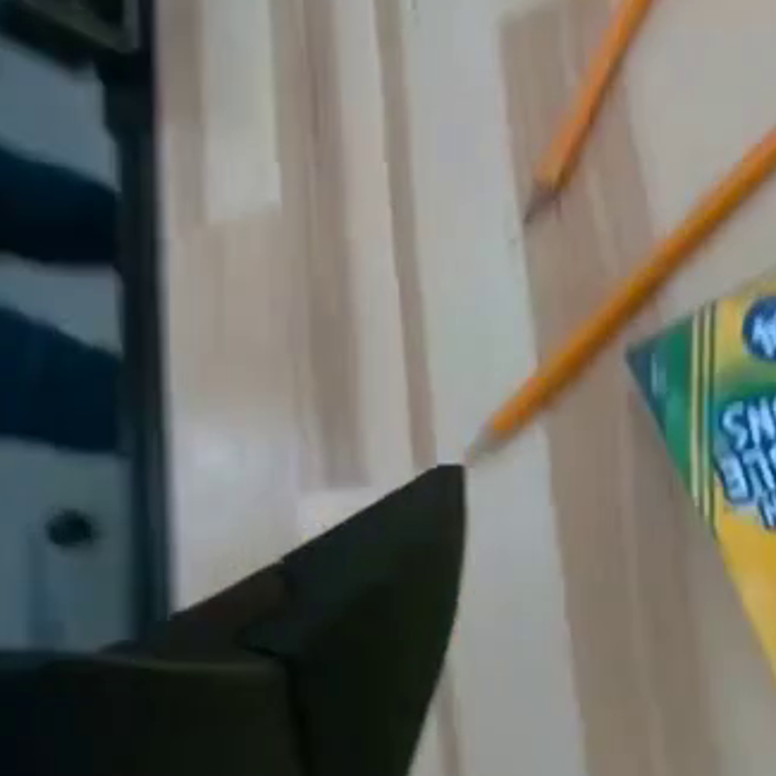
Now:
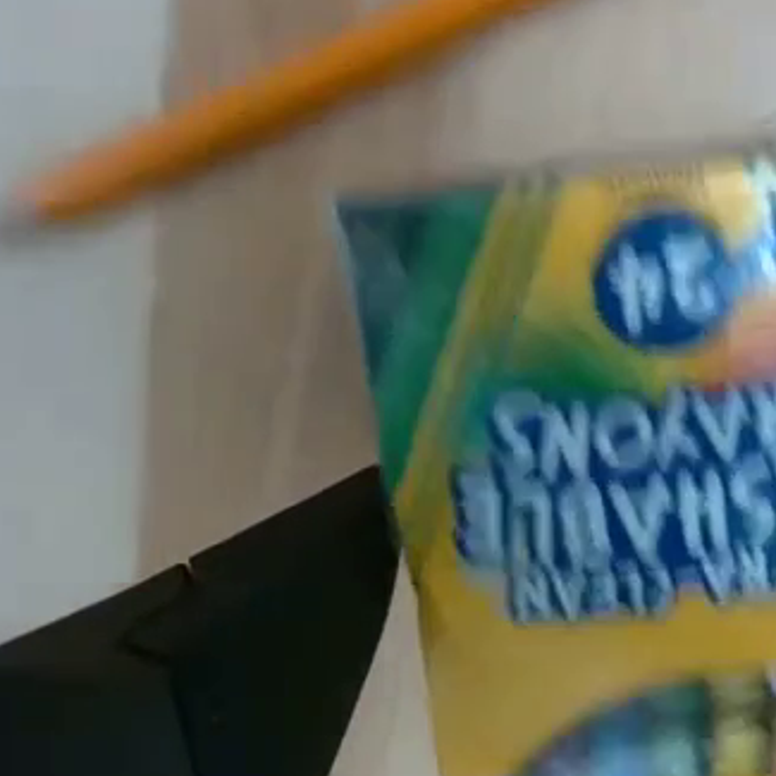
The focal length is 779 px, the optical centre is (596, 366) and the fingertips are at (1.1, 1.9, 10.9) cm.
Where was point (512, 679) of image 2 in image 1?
out of view
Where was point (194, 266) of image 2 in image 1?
[567, 441]
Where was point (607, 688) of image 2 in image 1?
out of view
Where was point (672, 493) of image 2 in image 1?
out of view
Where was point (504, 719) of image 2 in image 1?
out of view
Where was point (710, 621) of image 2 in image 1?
out of view
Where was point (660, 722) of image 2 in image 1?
out of view
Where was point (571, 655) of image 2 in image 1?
out of view
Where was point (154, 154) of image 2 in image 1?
[538, 386]
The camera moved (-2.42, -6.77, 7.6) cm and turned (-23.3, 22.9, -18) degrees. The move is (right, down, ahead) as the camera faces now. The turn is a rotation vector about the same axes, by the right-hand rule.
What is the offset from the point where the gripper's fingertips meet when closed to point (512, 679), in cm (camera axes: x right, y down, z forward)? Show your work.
Same point in image 1: out of view, so can't triangulate
Estimated depth ≈ 9.1 cm
Right of the camera = (x - centre x) × depth / focal length = (512 - 596) × 9.1 / 779 = -1.0 cm
Down from the camera = (y - centre y) × depth / focal length = (679 - 366) × 9.1 / 779 = 3.7 cm
Offset = (right, down, depth) - fingertips = (-1.0, 3.7, 9.1) - (1.1, 1.9, 10.9) = (-2.1, 1.8, -1.8) cm
Between the fingers? maybe
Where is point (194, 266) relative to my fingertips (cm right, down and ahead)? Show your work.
Same point in image 1: (567, 441)
Lens distortion: small
Corrected for the turn = (567, 441) rotated by (23.3, -22.9, 18) degrees = (252, 36)
Disparity in y = 36 - 266 = -230 px
Pixels from centre = 36 - 366 = -330 px
Depth = (focal length × move down - pixels from centre × move ahead) / disparity = (779 × (-6.77) - (-330) × 7.6) / (-230) = (-5273.83 - (-2508)) / (-230) = -2765.83 / (-230) = 12.0 cm
Right of the camera = (x - centre x) × depth / focal length = (194 - 596) × 12.0 / 779 = -6.2 cm
Down from the camera = (y - centre y) × depth / focal length = (266 - 366) × 12.0 / 779 = -1.5 cm
Offset = (right, down, depth) - fingertips = (-6.2, -1.5, 12.0) - (1.1, 1.9, 10.9) = (-7.3, -3.4, 1.1) cm
Between the fingers? no
